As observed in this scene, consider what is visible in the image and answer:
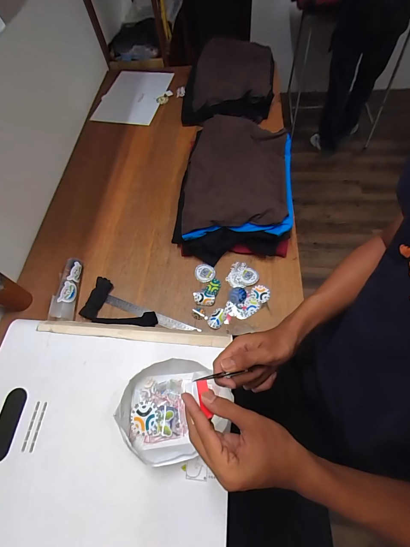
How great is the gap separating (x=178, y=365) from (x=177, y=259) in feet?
1.256

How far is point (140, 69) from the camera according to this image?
53.22 inches

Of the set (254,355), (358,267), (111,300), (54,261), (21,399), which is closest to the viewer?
(254,355)

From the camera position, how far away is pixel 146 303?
0.767 meters

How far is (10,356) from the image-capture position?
0.550 metres

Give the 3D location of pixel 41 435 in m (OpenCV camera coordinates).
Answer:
(-0.304, 0.302, 0.483)

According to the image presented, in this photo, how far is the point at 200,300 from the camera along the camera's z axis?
29.57 inches

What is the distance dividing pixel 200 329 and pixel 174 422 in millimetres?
286

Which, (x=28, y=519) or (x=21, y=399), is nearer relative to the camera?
(x=28, y=519)

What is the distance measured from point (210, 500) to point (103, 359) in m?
0.314

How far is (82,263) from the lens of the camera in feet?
2.738

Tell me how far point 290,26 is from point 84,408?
2.816 metres

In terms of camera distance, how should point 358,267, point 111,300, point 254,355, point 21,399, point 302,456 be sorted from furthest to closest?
point 111,300 → point 21,399 → point 358,267 → point 254,355 → point 302,456

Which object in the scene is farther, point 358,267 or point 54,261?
point 54,261

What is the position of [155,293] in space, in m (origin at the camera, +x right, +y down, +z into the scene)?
(-0.148, 0.060, 0.785)

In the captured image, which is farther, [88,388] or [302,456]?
[88,388]

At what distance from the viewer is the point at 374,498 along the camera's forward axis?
10.53 inches

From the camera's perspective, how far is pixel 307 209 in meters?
1.822

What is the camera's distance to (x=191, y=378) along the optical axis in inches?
20.33

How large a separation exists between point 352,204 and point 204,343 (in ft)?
5.869

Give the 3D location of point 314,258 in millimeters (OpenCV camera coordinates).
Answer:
(710, -98, 1681)

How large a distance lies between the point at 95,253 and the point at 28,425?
0.522m

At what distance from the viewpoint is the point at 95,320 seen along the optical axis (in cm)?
74.6
